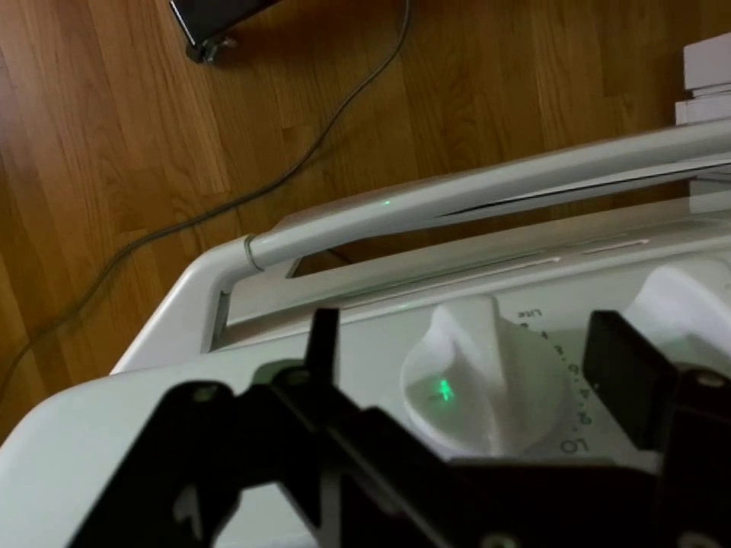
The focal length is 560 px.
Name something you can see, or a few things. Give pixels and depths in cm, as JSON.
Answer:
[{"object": "similar white knob", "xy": [704, 323], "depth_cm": 16.0}]

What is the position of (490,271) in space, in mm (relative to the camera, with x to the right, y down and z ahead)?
(63, -1, 282)

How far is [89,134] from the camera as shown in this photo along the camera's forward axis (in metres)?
1.022

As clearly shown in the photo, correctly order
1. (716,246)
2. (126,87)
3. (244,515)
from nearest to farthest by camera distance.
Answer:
(244,515) < (716,246) < (126,87)

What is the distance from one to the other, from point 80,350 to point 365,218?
3.447ft

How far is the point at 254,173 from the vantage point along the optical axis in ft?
3.389

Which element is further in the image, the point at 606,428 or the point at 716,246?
the point at 716,246

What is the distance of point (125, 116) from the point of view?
101.3 centimetres

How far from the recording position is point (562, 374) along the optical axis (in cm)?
17.2

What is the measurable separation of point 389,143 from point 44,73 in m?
0.634

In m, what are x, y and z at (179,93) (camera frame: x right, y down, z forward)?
(-0.335, -0.326, 1.002)

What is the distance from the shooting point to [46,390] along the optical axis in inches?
44.90

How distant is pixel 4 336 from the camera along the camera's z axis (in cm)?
111.8

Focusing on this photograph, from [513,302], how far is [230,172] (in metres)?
0.895

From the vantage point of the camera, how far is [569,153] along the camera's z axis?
0.840 feet

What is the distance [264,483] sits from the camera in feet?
0.388

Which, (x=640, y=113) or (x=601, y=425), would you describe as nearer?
(x=601, y=425)

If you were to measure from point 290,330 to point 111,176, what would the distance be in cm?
92.0
